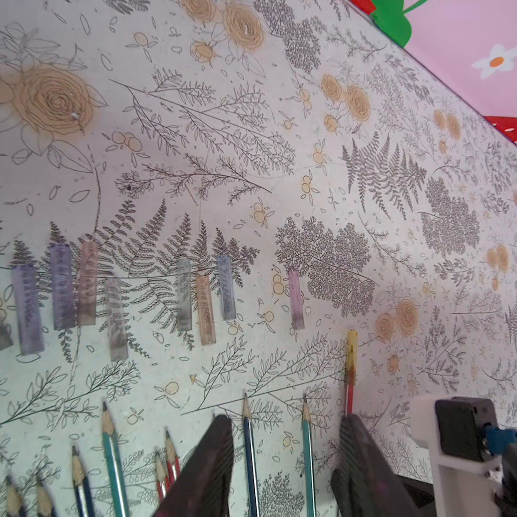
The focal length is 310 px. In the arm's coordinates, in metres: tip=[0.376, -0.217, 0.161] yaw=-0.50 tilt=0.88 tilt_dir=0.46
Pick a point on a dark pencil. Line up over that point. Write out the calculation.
Dark pencil: pixel (80, 479)
Going straight down, the gripper lands at: (168, 368)
Gap right in the image ≈ -0.045 m
Gap up in the image ≈ -0.052 m
Image right, in the arm's axes = (cos(yaw), sin(yaw)) = (cos(-0.50), sin(-0.50)) = (0.878, -0.479)
Image up, in the arm's axes = (-sin(yaw), cos(yaw)) = (0.479, 0.878)
Move = gap right * image right + gap up * image up = -0.045 * (0.878, -0.479) + (-0.052) * (0.479, 0.878) = (-0.064, -0.024) m
New position = tip + move = (0.376, -0.217) + (-0.064, -0.024) = (0.312, -0.241) m
Length of the move = sqrt((-0.064)^2 + (-0.024)^2) = 0.068 m
Already lined up (within 0.02 m)? 0.068 >= 0.02, so no
